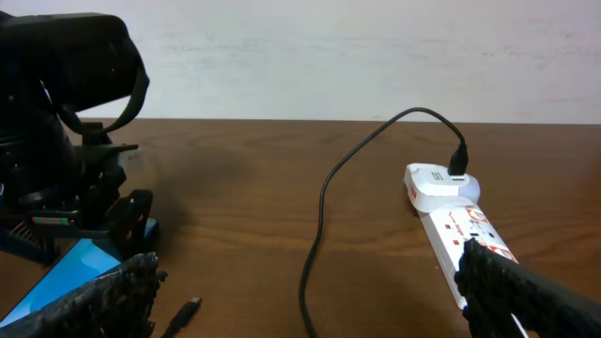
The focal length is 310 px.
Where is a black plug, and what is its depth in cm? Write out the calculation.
Pixel: (457, 165)
Edges: (455, 175), (465, 144)
Size in the image = sqrt((465 - 455)^2 + (175 - 144)^2) = 33 px
Real size: about 3.6 cm
Depth = focal length * real size / size in the image = 310 * 3.6 / 33 = 33.8 cm
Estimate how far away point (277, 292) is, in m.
0.277
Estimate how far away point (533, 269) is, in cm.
29.0
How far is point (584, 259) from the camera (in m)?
0.299
